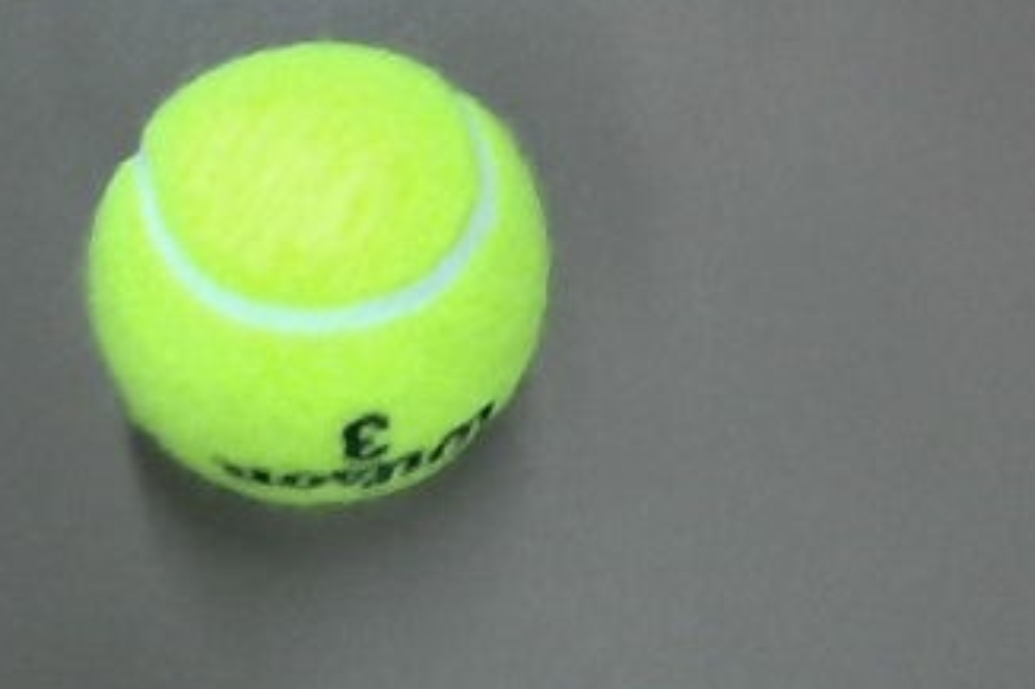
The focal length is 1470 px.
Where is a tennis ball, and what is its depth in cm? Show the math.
Pixel: (315, 246)
Edges: (191, 465), (447, 82)
Apparent size = √((447 − 191)² + (465 − 82)²) = 461 px
Physical size ≈ 6.5 cm
Depth = focal length × physical size ÷ apparent size = 1470 × 6.5 ÷ 461 = 20.7 cm
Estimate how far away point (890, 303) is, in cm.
26.0
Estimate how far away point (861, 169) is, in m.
0.261
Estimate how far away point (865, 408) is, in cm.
25.8
